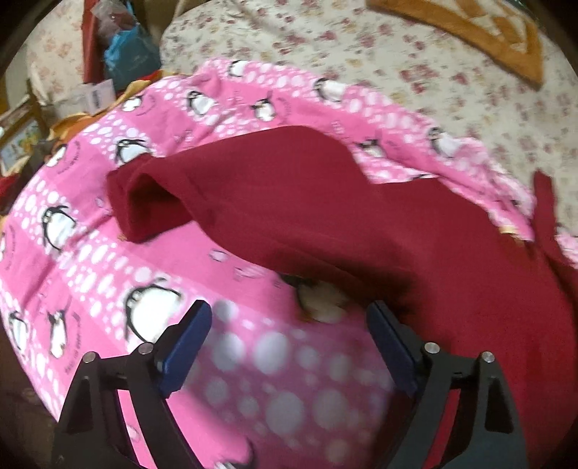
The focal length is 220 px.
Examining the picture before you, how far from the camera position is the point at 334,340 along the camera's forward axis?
0.389 feet

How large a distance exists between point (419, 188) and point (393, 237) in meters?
0.102

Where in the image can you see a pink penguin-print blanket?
(91,253)

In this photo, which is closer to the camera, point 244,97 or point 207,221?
point 207,221

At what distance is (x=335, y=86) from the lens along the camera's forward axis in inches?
10.83

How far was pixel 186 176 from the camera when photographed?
0.411 ft

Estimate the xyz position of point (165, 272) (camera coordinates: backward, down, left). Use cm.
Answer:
(-14.5, 2.3, 9.1)

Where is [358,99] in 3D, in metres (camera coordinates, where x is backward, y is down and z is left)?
(-0.273, -0.214, -0.104)

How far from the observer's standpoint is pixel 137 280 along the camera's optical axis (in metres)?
0.140

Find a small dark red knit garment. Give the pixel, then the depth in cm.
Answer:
[324, 201], 15.2 cm

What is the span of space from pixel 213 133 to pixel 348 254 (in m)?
0.277

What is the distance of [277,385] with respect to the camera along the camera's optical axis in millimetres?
100

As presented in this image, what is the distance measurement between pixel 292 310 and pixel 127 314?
4.55 inches

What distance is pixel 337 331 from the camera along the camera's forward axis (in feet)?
0.402

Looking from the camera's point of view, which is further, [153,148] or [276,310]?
[153,148]

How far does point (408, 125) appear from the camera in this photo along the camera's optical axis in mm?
255

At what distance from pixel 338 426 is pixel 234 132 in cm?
35.1

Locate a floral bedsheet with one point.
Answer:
(397,53)

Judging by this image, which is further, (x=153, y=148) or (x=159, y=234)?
(x=153, y=148)

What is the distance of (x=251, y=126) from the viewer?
1.019 ft
